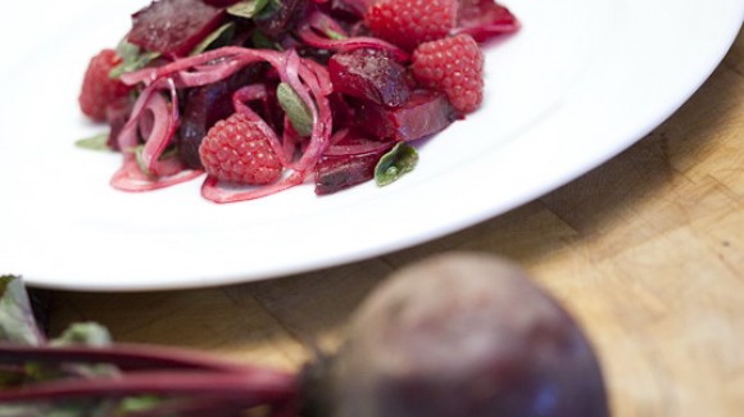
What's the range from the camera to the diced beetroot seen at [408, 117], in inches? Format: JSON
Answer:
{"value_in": 18.8}
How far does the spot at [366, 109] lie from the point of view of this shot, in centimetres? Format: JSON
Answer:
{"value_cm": 48.8}
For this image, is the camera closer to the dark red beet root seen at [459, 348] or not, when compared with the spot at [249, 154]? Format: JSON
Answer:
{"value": true}
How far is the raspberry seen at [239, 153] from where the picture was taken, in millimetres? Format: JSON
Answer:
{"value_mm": 489}
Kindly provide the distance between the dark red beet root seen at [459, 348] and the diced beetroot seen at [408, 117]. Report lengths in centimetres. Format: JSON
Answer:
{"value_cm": 14.2}
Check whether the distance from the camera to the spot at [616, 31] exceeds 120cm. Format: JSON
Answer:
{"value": false}
